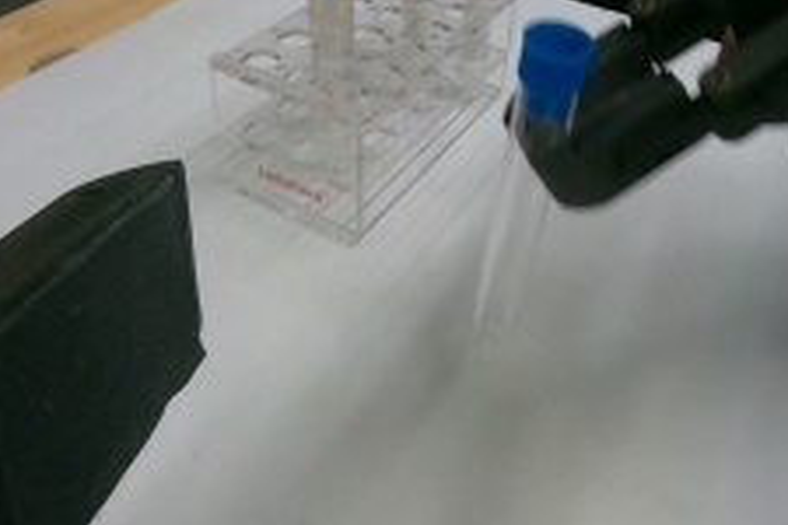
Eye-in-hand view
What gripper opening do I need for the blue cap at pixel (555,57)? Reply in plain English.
My estimate is 1.6 centimetres.

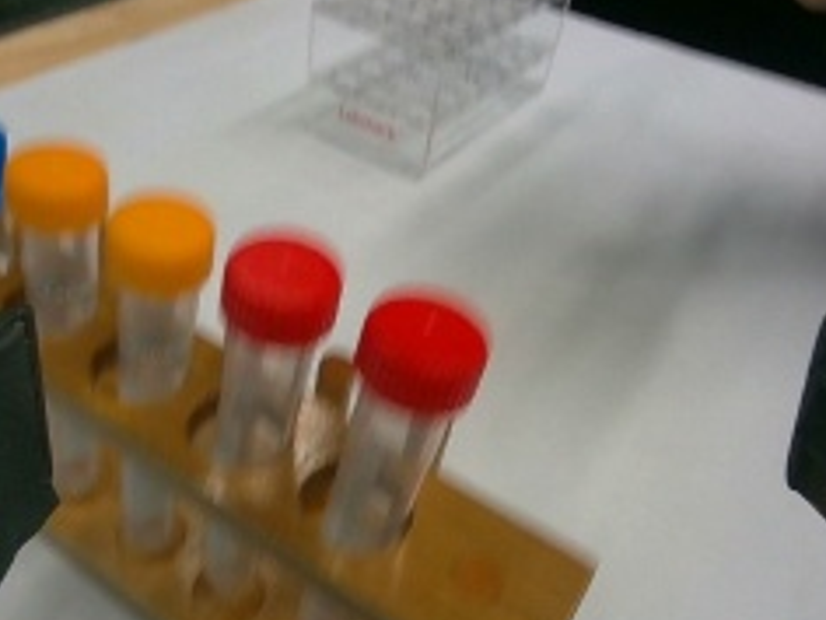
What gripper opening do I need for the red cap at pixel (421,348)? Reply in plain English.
My estimate is 1.9 centimetres.

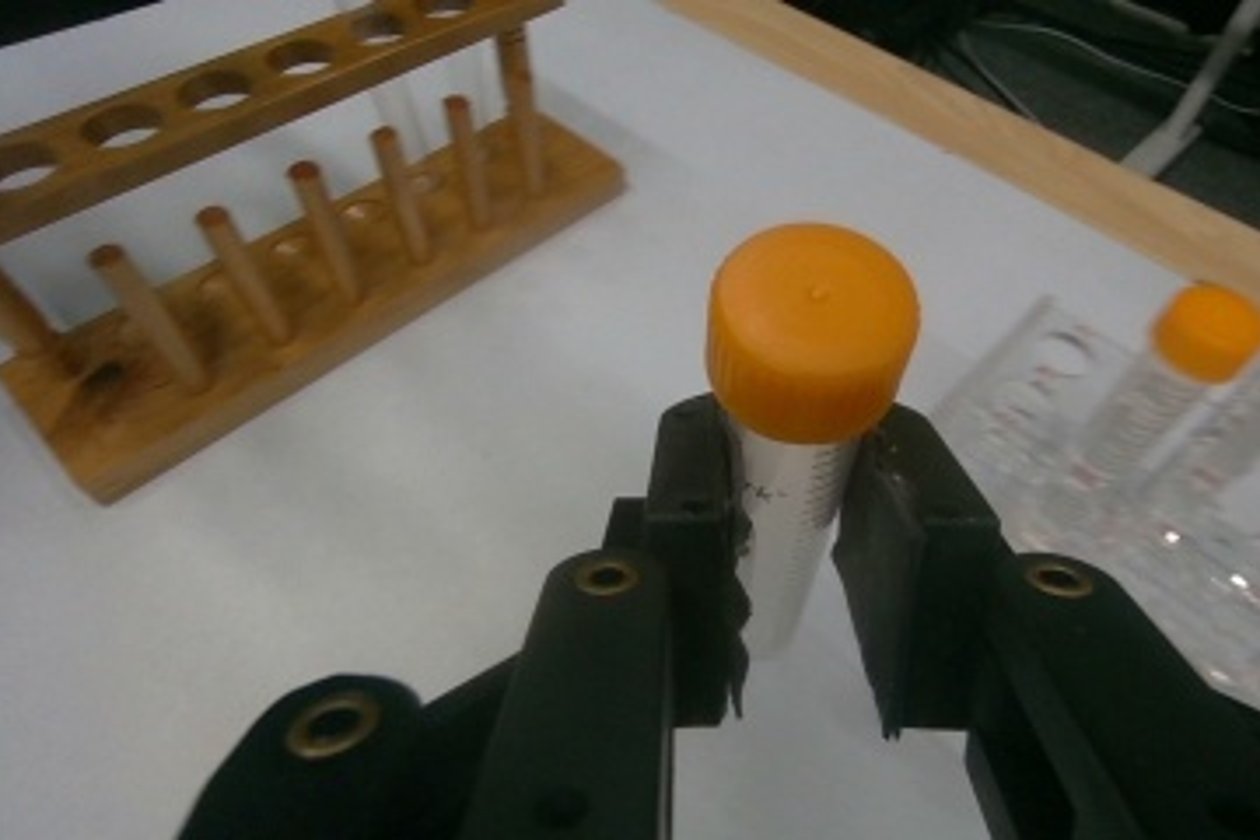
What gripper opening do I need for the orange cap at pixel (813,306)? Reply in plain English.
My estimate is 1.6 centimetres.

